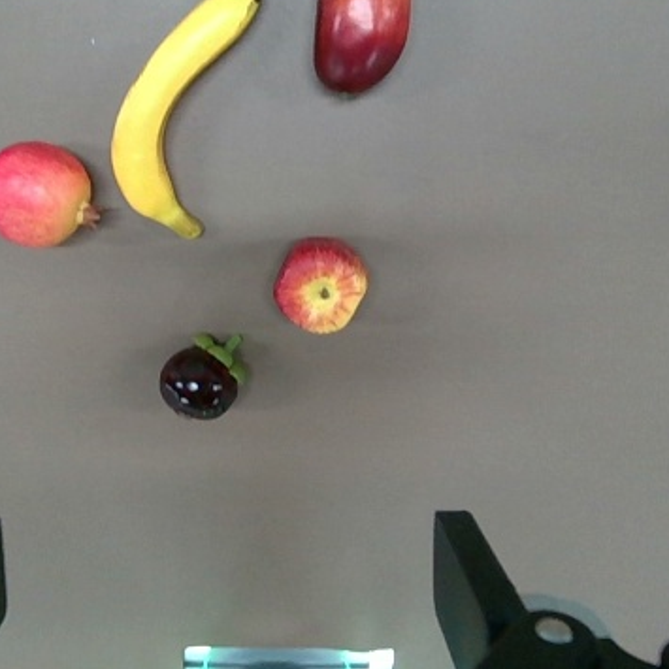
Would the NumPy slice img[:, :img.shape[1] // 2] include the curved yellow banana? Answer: yes
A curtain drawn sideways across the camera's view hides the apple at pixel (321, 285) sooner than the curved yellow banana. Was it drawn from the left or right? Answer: right
